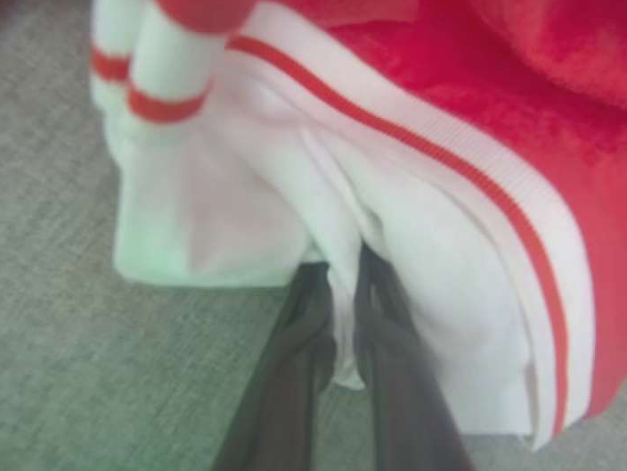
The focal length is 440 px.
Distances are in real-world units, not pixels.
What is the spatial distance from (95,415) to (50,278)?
28 millimetres

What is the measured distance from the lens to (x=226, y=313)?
94 mm

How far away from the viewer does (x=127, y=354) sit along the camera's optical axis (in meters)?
0.092

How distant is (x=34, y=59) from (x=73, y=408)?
71 mm

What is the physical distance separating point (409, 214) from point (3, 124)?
3.26 inches

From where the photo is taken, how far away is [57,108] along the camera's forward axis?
0.306 ft

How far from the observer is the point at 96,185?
0.306ft

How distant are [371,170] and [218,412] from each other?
58 mm

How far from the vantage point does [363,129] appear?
0.294 ft

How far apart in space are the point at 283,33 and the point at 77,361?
77 mm

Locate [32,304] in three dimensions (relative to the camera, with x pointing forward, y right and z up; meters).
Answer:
(0.092, -0.055, -0.014)

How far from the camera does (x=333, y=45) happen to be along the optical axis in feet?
0.299

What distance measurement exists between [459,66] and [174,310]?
80mm

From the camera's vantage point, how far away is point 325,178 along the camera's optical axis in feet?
0.287

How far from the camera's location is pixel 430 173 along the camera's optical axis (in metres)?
0.086

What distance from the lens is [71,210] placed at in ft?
0.305

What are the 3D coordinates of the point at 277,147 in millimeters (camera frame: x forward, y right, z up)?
(88, -7, 17)

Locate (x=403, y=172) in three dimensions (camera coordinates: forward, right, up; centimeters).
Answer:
(8.6, 1.8, 1.2)
